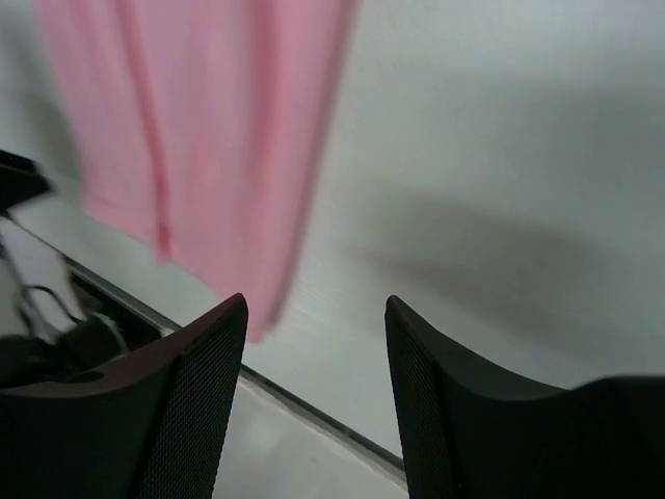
**Question:** Find the depth of pixel <499, 349>. Use inches. Number only.
**Answer:** 7.7

**Question:** Find the depth of the pink shirt at <258, 250>. Use inches. Number only.
**Answer:** 10.5

**Question:** Find the depth of pixel <490, 256>. Use inches. Number only.
**Answer:** 6.9

**Question:** Find the depth of pixel <326, 314>. Use inches. Number only.
**Answer:** 10.2

